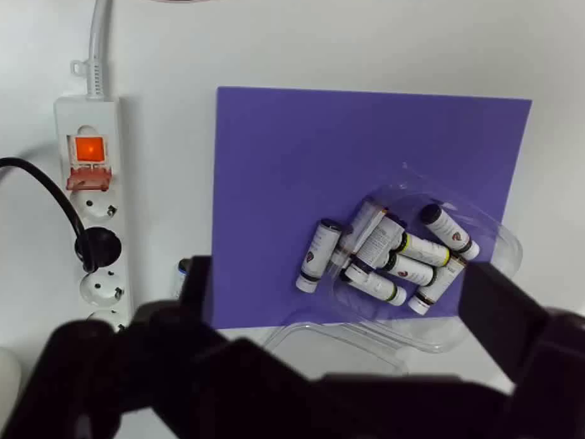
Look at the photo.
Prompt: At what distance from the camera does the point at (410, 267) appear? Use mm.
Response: 511 millimetres

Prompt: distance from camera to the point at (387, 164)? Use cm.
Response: 48.6 centimetres

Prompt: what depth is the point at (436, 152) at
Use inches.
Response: 19.5 inches

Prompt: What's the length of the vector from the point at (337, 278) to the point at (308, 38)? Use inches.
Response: 9.8 inches

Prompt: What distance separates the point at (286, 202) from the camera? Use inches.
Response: 18.6 inches

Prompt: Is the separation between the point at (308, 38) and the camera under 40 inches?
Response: yes

